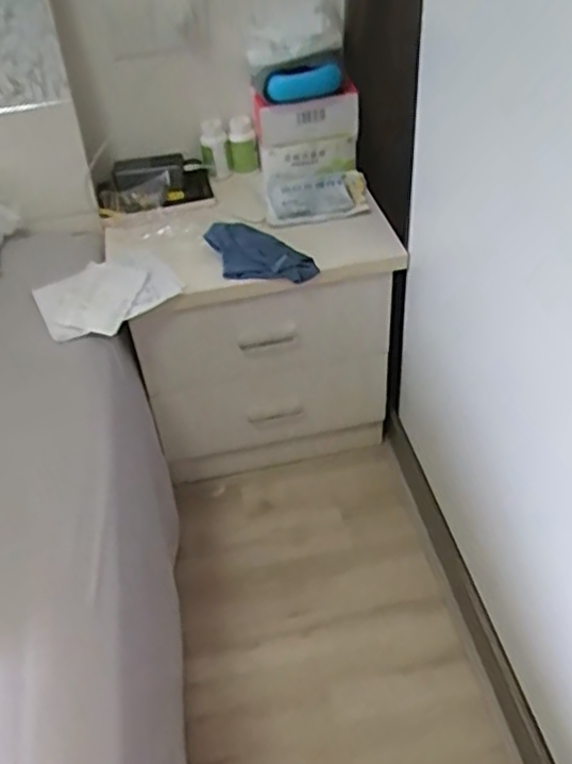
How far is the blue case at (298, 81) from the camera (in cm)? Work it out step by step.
Opposite edges: (264, 92), (342, 77)
Real size ~ 13.6 cm
Size in pixels = sqrt((342 - 264)**2 + (92 - 77)**2) = 79 px
Focal length ~ 710 px
Depth = focal length * real size / size in pixels = 710 * 13.6 / 79 = 122.2 cm
